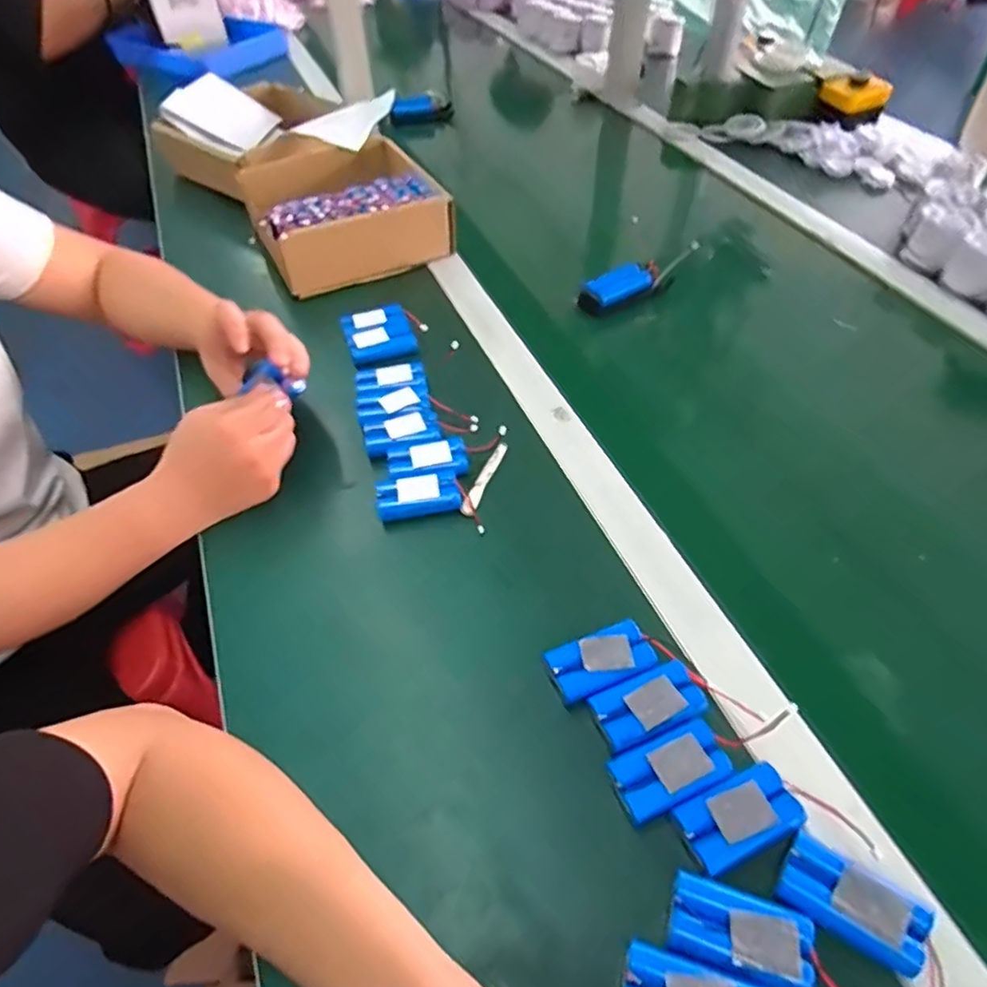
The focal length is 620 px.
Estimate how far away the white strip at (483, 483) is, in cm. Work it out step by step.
Opposite edges: (502, 442), (464, 515)
Actual size ≈ 6.9 cm
Size in the image = √((502 - 464)² + (515 - 442)²) = 82 px
Depth = focal length × actual size / size in the image = 620 × 6.9 / 82 = 52.2 cm
